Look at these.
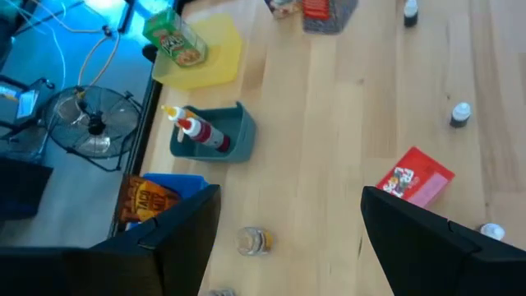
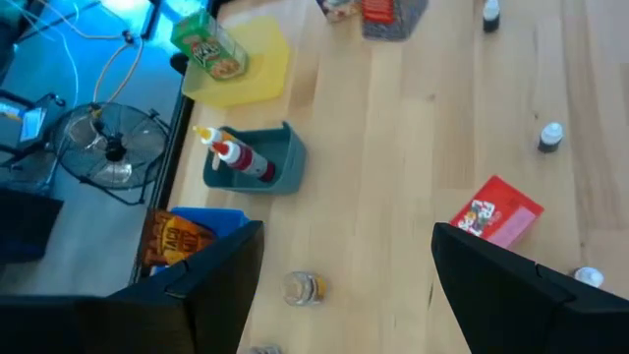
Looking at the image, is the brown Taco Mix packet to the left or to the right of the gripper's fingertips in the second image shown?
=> left
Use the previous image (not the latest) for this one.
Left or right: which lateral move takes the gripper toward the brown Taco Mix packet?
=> left
